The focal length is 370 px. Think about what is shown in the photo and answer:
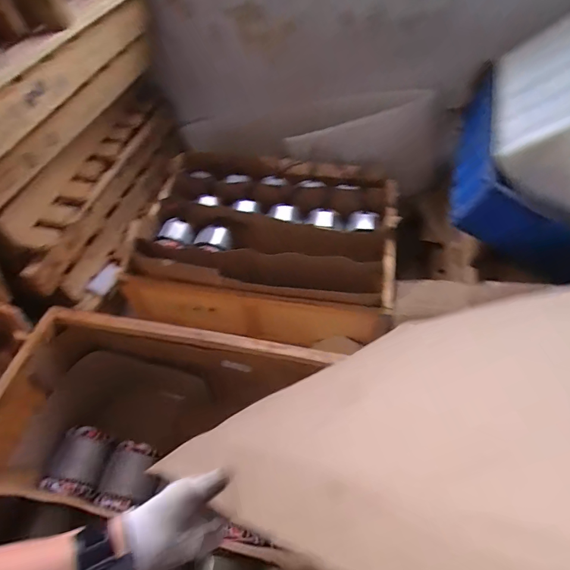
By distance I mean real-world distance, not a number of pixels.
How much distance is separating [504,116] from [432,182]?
69.9 centimetres

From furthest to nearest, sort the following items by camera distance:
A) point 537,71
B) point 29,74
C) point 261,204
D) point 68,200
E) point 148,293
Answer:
point 261,204
point 148,293
point 68,200
point 537,71
point 29,74

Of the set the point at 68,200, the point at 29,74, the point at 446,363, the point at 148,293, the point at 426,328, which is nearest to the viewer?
the point at 446,363

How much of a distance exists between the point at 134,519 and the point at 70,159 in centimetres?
126.2

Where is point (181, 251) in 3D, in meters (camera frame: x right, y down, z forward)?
(-0.353, -0.115, 1.284)

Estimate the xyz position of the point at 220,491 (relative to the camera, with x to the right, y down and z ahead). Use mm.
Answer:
(-76, 244, 445)

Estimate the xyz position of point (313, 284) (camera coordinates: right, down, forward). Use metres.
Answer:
(0.095, -0.001, 1.228)

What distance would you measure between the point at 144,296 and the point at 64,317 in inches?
13.92

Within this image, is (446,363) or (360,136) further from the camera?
(360,136)

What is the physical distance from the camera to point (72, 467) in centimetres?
107.1

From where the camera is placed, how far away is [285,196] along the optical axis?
1.456m

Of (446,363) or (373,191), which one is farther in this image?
(373,191)

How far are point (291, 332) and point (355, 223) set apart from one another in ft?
1.628

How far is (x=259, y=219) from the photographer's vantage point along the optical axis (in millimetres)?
1353

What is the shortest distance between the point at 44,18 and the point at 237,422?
106.8cm

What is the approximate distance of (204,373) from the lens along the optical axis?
1.145 metres

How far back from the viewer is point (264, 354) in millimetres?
951

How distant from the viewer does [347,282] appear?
1.171 metres

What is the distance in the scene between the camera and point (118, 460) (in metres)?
1.059

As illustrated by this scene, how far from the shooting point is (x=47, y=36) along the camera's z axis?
1.013m

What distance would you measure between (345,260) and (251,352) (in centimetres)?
43.1

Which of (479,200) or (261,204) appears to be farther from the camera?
(261,204)

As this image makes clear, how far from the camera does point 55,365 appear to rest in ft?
3.397
